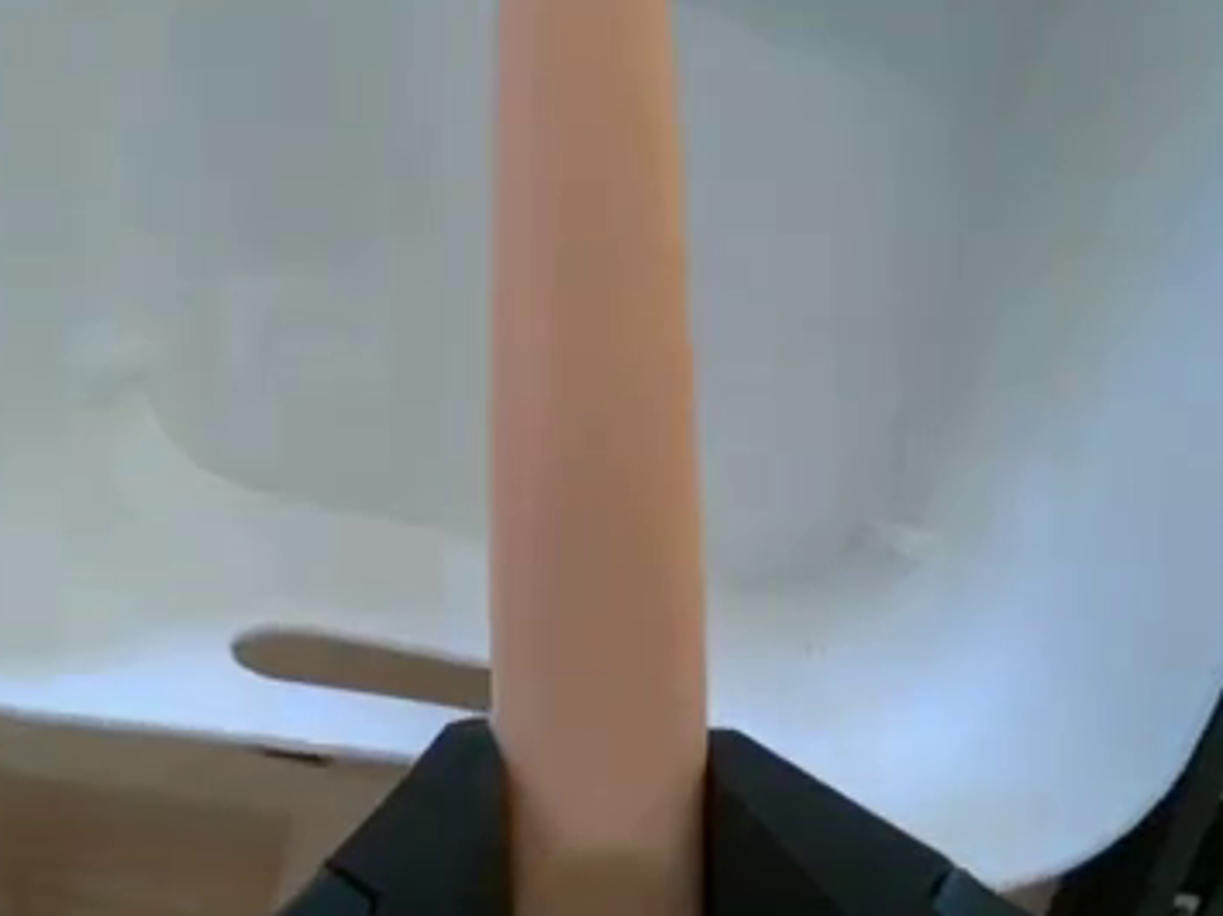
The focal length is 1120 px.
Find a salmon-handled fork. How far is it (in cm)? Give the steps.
Position in the image: (597, 370)
Opposite edges: (490, 449), (697, 449)
Size in the image = 697 - 490 = 207 px
Real size ≈ 1.8 cm
Depth = focal length * real size / size in the image = 1120 * 1.8 / 207 = 9.7 cm
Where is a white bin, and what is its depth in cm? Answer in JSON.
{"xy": [118, 339], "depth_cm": 16.6}
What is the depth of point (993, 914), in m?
0.069
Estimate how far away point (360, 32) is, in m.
0.159
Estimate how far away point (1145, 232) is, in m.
0.164
